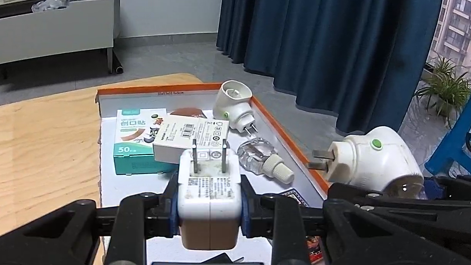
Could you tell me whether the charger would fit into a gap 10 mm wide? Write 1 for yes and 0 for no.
0
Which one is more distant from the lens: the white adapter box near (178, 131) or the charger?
It's the white adapter box.
